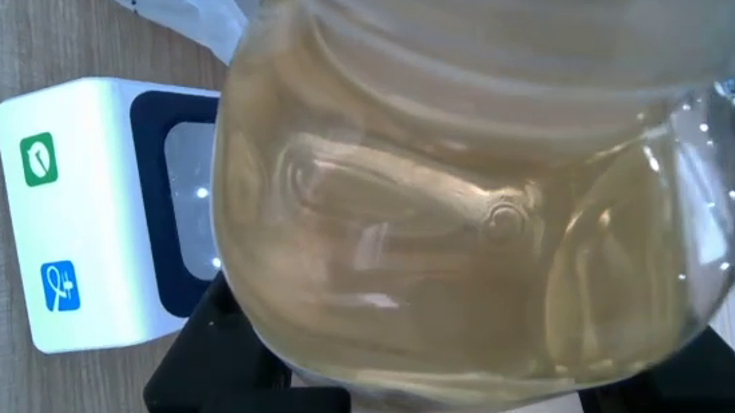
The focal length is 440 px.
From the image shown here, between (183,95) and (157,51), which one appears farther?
(157,51)

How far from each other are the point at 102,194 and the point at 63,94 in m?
0.036

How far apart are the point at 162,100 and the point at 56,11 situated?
74 mm

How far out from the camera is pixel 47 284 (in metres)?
0.155

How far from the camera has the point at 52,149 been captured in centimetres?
14.8

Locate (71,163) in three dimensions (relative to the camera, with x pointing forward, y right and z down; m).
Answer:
(0.146, -0.099, -0.014)

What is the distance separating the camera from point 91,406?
0.179m

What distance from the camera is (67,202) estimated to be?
148 mm

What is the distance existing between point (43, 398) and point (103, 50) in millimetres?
149

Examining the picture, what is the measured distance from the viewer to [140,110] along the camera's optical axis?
154mm

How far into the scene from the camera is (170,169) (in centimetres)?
16.1

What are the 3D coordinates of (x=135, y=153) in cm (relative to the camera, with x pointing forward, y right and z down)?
(15.1, -8.0, -1.9)

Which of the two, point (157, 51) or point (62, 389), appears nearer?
point (62, 389)

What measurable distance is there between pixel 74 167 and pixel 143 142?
0.075 ft

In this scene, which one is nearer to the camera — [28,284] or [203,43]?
[28,284]

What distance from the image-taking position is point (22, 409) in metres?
0.158

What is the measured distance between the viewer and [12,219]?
15.6cm

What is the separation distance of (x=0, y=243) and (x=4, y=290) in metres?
0.017

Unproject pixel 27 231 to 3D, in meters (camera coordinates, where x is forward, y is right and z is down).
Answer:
(0.155, -0.120, 0.009)

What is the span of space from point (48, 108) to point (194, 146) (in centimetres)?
4.7

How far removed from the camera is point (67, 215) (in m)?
0.148
